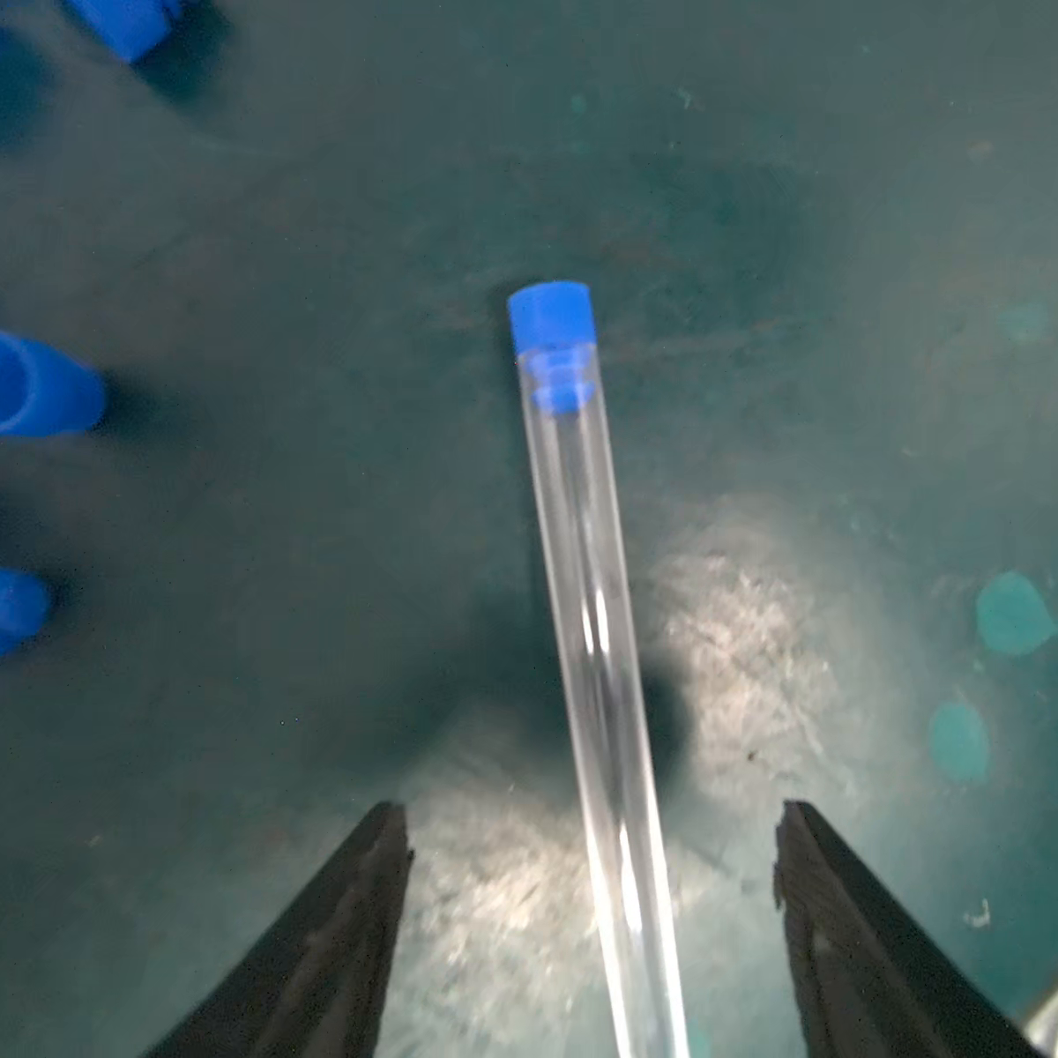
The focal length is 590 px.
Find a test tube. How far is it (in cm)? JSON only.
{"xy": [555, 343], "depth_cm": 11.1}
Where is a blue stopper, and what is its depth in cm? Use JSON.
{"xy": [9, 387], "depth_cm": 10.0}
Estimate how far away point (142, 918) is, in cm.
11.5
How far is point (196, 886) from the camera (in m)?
0.116
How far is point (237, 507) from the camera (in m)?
0.114
